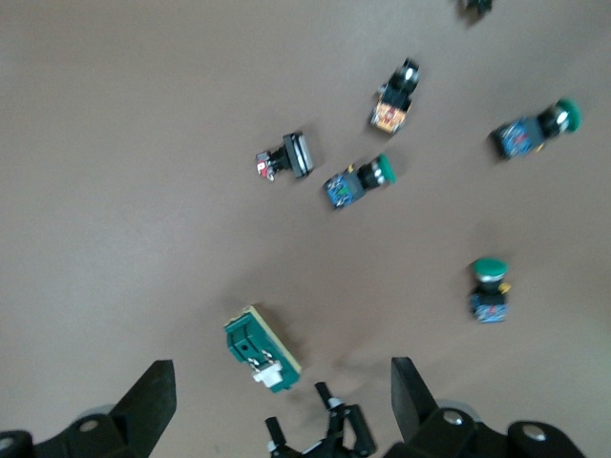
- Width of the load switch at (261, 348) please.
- 5.2cm
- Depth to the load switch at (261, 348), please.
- 47.6cm
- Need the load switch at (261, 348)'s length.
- 12.2cm
